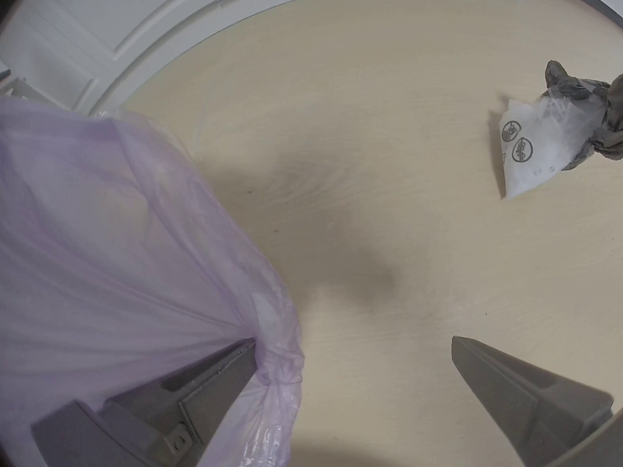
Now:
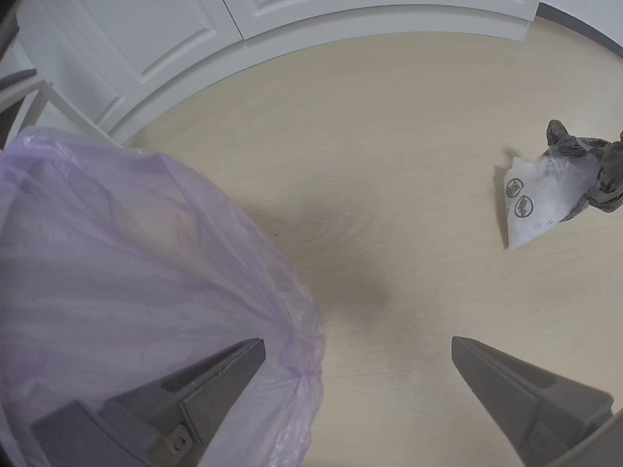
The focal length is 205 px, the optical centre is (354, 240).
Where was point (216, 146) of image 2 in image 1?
[188, 110]
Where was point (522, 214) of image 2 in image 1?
[521, 158]
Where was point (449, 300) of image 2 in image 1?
[441, 254]
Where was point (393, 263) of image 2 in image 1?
[377, 213]
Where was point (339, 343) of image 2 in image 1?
[321, 305]
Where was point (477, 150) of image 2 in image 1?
[469, 94]
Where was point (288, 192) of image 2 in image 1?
[261, 146]
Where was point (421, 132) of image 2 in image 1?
[406, 75]
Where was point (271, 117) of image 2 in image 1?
[244, 73]
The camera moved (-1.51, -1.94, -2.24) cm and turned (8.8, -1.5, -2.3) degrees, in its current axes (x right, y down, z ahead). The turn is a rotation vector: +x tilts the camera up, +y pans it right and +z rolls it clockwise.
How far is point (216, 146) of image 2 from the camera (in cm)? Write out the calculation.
Match in image 1: (188, 110)
Lens distortion: too large to triangulate
Depth ~ 33.7 cm
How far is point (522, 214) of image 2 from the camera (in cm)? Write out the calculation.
Match in image 1: (521, 158)
Lens distortion: too large to triangulate
Depth ~ 18.7 cm
